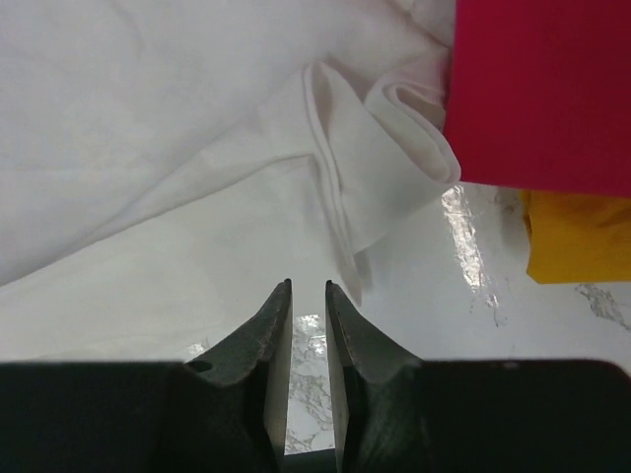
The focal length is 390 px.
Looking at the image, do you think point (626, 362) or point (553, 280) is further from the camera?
point (626, 362)

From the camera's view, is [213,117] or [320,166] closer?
[320,166]

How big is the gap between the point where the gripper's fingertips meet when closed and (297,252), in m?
0.059

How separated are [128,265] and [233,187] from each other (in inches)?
3.42

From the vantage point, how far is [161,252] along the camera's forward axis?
0.747 ft

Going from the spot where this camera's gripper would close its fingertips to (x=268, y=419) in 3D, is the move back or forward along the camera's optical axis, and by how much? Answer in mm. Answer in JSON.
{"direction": "back", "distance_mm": 83}

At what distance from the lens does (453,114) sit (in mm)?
138

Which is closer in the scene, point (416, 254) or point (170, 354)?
point (416, 254)

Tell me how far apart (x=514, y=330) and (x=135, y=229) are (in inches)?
8.52

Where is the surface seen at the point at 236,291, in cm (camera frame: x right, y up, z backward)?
(-4.5, -3.1, -22.3)

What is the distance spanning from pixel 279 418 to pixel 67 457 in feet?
0.202

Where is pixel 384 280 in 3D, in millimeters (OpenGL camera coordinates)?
(37, -23, -203)

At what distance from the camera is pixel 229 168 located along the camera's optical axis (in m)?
0.206

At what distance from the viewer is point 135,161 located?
216 mm

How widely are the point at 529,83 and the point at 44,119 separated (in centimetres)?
24.7

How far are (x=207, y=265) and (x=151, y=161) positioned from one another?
2.61 inches

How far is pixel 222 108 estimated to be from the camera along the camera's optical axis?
198mm

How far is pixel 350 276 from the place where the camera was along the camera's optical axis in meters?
0.194

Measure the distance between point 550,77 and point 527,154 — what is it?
24 millimetres

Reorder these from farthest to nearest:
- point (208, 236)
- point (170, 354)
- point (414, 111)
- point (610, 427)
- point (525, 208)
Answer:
1. point (170, 354)
2. point (208, 236)
3. point (525, 208)
4. point (414, 111)
5. point (610, 427)

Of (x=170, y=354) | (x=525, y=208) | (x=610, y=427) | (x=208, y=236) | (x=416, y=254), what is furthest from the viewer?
(x=170, y=354)

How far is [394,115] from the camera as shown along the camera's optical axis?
14.2cm

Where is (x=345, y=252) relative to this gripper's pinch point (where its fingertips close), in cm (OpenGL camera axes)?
(1.7, 1.3, -3.5)

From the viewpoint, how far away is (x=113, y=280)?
0.240 meters

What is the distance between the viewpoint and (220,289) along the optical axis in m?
0.225

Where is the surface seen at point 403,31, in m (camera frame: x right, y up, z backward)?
(0.041, 0.093, -0.172)

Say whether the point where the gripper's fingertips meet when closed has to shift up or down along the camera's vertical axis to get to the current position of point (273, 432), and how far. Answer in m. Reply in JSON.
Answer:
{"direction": "down", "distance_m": 0.017}
